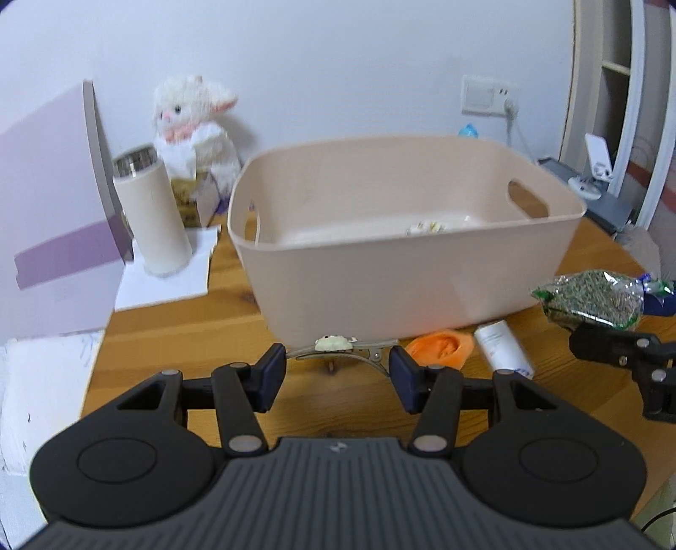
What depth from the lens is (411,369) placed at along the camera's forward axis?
0.354 feet

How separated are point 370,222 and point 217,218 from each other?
0.771 ft

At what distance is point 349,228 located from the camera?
0.391 metres

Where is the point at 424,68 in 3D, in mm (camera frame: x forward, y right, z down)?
(546, 181, -436)

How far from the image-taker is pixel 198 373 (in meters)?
0.248

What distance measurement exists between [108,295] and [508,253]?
2.407 ft

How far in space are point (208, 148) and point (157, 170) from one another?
182 millimetres

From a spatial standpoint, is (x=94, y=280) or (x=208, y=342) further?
(x=94, y=280)

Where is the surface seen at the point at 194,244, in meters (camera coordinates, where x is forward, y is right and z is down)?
(0.392, -0.193, -0.042)

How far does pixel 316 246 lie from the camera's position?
17.7 centimetres

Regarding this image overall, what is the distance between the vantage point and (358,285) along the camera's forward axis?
0.202 meters

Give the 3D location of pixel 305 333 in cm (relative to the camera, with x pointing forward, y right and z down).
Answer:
(23.5, -2.5, 4.3)

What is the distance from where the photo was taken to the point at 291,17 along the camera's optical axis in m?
0.435

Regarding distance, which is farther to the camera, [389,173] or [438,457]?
[389,173]

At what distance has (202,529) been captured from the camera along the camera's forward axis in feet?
0.113

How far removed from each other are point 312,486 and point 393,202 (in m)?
0.368

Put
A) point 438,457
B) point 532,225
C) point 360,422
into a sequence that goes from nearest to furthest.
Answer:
point 438,457 < point 532,225 < point 360,422

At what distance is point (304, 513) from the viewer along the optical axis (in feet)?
0.134

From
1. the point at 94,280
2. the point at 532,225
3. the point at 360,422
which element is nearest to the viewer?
the point at 532,225

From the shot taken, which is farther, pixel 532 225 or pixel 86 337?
pixel 86 337

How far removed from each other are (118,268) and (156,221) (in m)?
0.348

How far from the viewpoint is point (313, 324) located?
227 mm

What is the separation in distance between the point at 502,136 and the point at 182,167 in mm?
734
